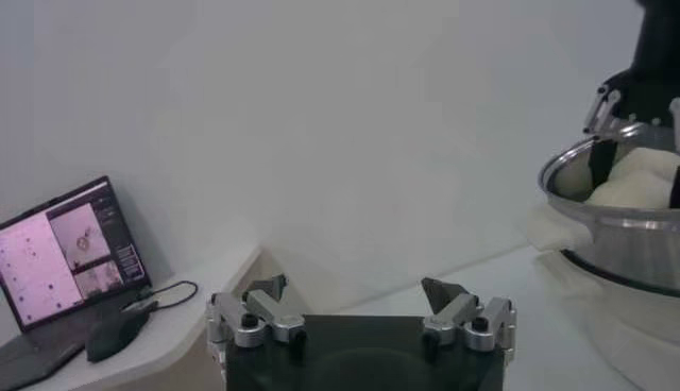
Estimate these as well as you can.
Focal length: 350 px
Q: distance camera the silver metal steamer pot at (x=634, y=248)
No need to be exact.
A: 28cm
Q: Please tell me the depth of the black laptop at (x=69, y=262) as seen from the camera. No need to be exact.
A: 75cm
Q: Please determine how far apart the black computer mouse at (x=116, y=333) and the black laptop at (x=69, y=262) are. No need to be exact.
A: 38cm
